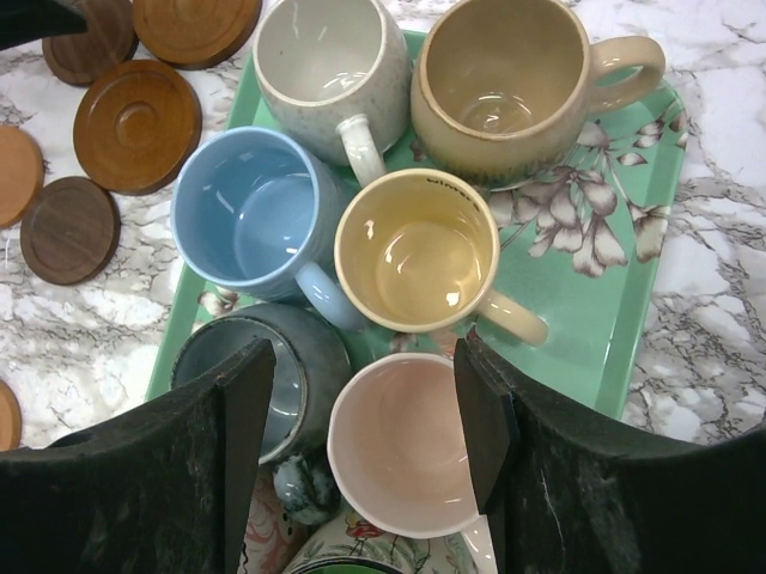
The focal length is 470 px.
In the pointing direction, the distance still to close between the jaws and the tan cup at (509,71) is 21.2 centimetres.
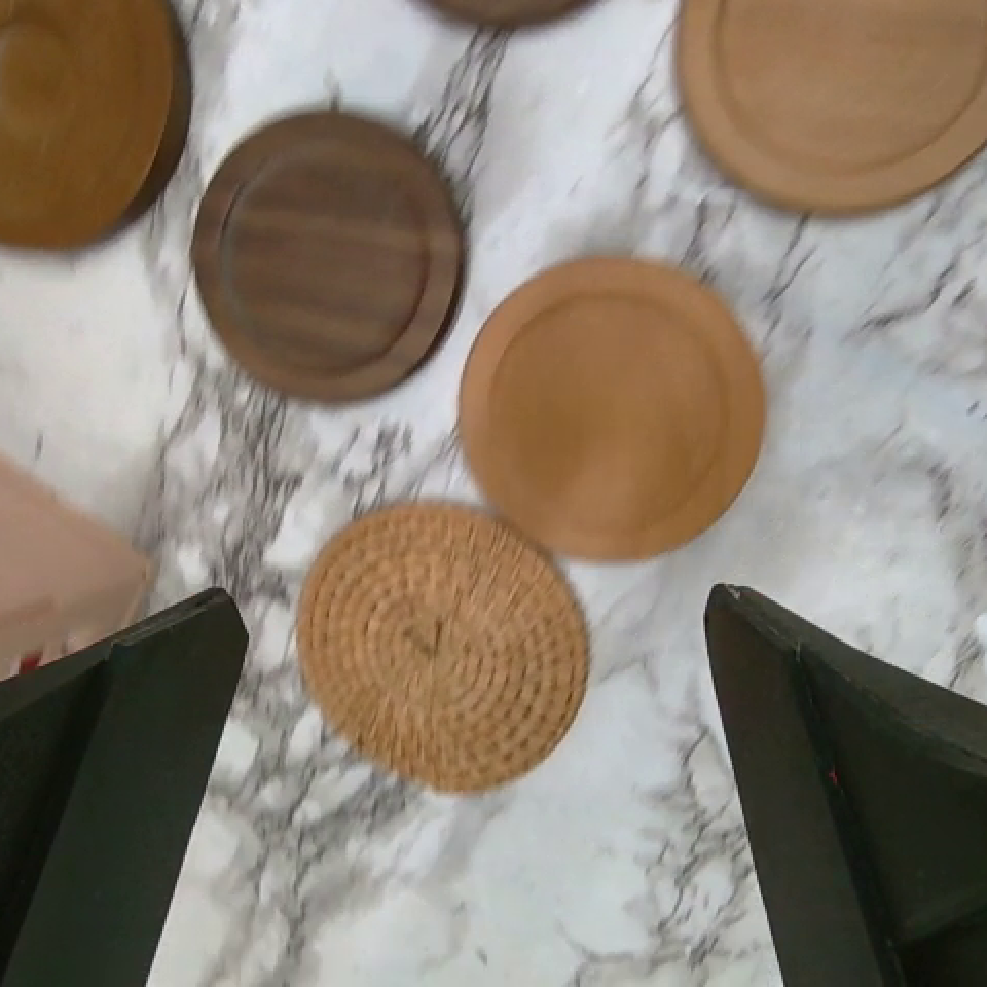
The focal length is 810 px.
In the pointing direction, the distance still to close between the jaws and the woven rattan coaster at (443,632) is 5.5 centimetres.
